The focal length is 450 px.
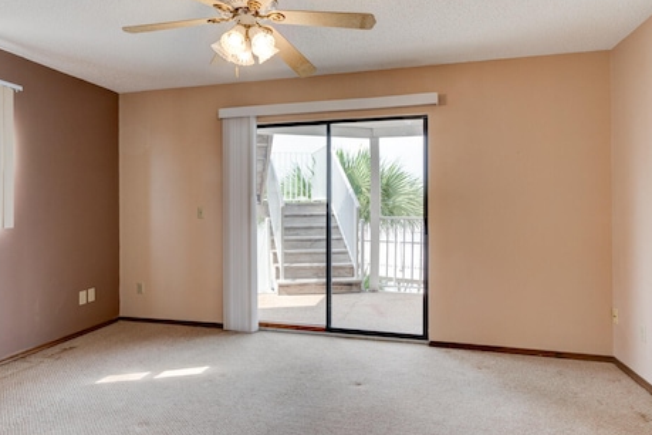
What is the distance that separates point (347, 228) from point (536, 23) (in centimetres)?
269

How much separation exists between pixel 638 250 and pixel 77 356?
414cm

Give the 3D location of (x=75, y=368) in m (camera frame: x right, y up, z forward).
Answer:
(-1.81, -1.09, 3.24)

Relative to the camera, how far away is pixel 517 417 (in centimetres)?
268

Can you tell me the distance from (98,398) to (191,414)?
0.65 metres

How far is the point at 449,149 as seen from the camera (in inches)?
150

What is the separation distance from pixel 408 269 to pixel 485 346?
1229 mm

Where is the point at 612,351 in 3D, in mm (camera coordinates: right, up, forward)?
(2139, -993, 3597)

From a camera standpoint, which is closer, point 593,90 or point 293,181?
point 593,90

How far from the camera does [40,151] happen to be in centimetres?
356

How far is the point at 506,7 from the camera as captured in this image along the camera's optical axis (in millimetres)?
2683

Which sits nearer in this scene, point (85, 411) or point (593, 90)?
point (85, 411)

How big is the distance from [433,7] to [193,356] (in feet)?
9.90

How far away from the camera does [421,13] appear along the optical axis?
273cm

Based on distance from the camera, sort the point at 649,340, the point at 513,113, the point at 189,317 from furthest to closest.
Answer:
the point at 189,317, the point at 513,113, the point at 649,340

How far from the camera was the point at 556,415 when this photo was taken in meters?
2.71

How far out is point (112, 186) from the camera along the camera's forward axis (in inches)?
176

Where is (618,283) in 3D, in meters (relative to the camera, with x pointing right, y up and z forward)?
(2.14, -0.47, 3.49)

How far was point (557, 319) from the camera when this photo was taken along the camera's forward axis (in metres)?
3.69

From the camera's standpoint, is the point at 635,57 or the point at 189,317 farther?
the point at 189,317

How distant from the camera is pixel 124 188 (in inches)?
179

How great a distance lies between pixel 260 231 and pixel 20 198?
2.48 metres

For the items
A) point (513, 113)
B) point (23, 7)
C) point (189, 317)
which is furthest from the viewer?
point (189, 317)
